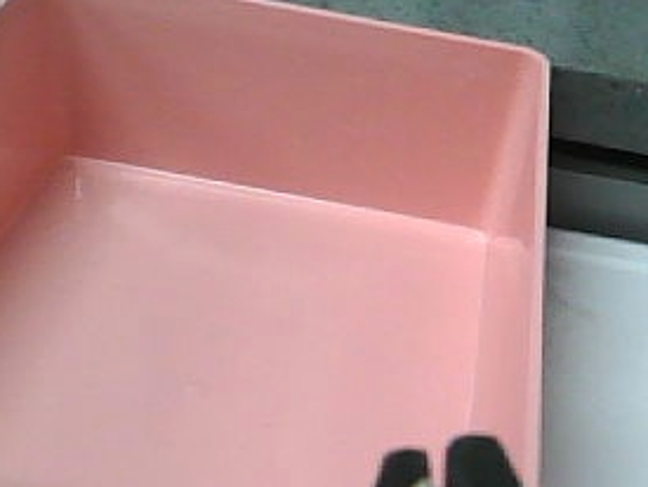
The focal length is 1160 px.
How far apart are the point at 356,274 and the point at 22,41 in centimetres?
18.0

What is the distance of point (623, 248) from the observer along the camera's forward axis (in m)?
0.585

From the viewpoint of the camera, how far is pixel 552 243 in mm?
582

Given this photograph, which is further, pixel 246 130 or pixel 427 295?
pixel 246 130

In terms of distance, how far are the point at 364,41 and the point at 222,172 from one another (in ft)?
0.345

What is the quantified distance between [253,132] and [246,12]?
0.063 metres

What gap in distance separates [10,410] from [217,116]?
18.4 cm

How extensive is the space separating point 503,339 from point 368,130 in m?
0.171

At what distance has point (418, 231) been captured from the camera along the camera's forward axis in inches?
22.45

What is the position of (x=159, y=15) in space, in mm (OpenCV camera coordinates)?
(-75, -105, 540)

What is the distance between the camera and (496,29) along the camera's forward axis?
22.13 inches

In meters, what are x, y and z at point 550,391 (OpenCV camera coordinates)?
(0.097, 0.064, 0.492)

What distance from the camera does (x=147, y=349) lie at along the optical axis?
48.2cm

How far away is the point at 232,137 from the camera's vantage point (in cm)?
57.3

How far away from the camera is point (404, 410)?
468mm

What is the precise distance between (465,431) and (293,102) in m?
0.185

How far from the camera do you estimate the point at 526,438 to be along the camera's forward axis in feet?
1.068

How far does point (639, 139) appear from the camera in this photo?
551mm

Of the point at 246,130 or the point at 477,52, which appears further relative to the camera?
the point at 246,130

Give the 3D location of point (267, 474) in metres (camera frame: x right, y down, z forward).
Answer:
(-0.020, 0.085, 0.433)
